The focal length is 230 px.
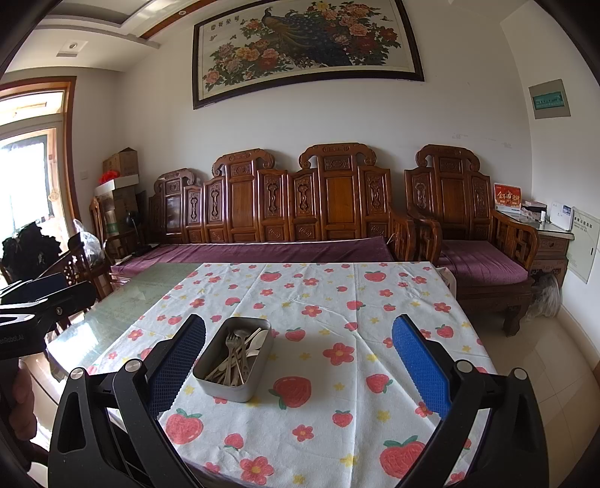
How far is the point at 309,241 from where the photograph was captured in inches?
59.74

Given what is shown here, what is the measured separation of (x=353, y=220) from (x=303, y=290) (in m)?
0.88

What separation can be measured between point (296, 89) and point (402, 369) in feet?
5.64

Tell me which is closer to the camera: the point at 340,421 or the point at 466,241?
the point at 340,421

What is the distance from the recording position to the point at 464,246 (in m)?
1.16

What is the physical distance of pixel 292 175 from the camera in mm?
1539

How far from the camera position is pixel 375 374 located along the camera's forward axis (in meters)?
0.40

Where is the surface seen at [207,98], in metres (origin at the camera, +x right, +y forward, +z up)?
(-0.745, 1.468, 1.261)

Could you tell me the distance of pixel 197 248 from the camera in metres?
1.63

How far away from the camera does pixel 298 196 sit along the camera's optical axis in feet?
5.08

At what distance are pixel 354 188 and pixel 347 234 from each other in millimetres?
310

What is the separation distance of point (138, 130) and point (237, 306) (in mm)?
2271

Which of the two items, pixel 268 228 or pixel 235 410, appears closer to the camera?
pixel 235 410

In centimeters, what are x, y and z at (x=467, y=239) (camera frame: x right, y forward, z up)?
(117.3, 128.8, 9.5)

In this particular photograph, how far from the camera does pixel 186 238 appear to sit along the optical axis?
1.81 meters

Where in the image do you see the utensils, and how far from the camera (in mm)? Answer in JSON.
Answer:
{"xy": [237, 357], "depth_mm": 463}

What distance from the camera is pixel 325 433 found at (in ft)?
0.96

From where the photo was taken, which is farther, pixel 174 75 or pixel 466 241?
pixel 174 75
